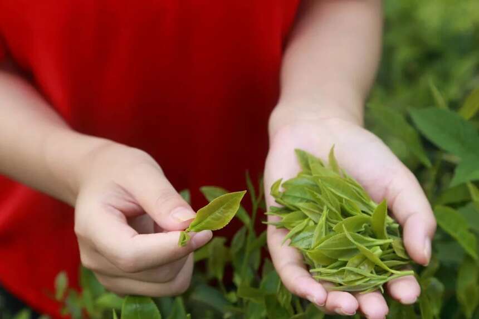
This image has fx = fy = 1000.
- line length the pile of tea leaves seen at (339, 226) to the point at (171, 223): 9cm.
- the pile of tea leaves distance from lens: 52cm.
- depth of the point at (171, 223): 51cm.
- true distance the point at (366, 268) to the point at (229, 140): 24cm.
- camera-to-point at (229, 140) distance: 74cm.
